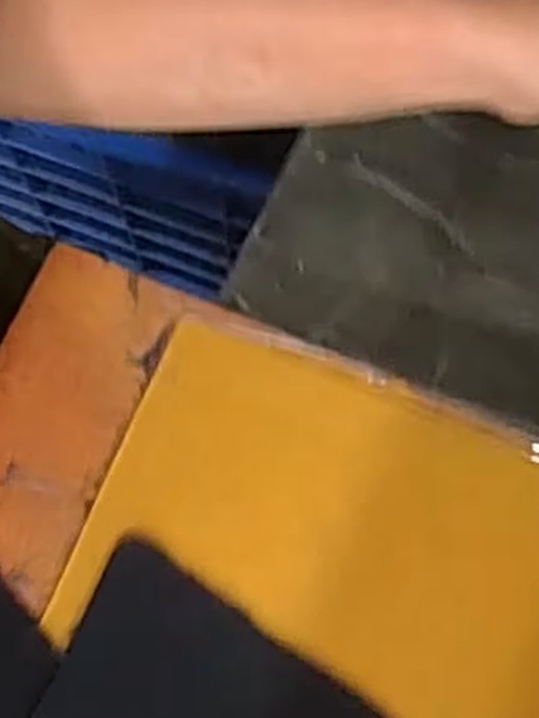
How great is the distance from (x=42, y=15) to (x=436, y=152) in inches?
8.22

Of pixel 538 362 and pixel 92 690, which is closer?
pixel 92 690

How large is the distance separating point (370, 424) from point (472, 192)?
144mm

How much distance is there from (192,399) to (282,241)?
0.327 feet

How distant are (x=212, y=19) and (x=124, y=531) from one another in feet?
0.664

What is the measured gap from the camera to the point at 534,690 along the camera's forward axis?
38.0 centimetres

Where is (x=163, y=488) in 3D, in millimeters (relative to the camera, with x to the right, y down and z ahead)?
(-43, 53, 396)

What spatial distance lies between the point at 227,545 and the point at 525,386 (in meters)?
0.158

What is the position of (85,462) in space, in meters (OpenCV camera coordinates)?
(-0.077, 0.043, 0.402)

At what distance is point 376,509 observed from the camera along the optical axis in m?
0.392

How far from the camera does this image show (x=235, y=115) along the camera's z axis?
1.300 feet

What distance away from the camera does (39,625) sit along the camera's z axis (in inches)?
14.97

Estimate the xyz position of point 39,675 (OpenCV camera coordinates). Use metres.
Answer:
(-0.089, 0.123, 0.372)

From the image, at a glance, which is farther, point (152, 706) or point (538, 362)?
point (538, 362)

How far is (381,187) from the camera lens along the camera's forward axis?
472mm

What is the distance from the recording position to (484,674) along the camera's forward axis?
38.0cm

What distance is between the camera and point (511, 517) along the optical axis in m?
0.394

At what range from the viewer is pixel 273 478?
0.394m

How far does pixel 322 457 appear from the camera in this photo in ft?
1.302
